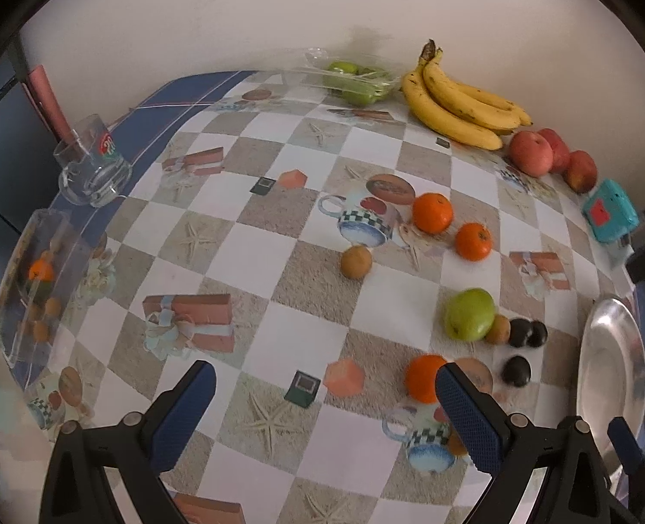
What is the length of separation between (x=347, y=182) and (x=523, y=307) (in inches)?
8.84

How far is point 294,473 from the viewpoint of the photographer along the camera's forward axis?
0.481 feet

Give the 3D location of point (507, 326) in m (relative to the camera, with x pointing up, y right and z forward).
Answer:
(-0.050, 0.155, 0.176)

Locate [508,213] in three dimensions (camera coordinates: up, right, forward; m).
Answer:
(0.063, 0.221, 0.257)

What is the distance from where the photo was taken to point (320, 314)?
0.675ft

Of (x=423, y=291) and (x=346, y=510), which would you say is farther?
(x=423, y=291)

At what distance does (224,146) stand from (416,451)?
38.2 cm

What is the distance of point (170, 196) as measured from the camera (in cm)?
27.0

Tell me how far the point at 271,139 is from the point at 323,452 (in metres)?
0.33

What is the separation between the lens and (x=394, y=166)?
0.28 meters

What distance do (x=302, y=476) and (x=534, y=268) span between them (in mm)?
304

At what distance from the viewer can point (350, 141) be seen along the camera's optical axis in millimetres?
303

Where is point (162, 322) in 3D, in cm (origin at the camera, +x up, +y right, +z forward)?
(-5.1, -14.2, 20.0)

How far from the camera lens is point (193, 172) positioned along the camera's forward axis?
286 mm

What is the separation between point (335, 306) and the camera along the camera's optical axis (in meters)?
0.21

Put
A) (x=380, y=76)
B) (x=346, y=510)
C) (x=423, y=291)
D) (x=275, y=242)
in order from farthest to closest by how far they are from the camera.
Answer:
(x=380, y=76) > (x=275, y=242) > (x=423, y=291) > (x=346, y=510)

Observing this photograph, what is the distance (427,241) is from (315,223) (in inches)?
4.27

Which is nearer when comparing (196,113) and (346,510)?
(346,510)

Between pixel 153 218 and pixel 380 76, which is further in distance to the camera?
pixel 380 76

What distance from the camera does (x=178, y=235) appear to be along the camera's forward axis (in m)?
0.24

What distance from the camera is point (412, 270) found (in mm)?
225

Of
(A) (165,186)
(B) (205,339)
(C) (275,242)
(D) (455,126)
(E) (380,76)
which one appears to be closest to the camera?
(B) (205,339)

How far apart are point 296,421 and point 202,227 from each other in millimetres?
200
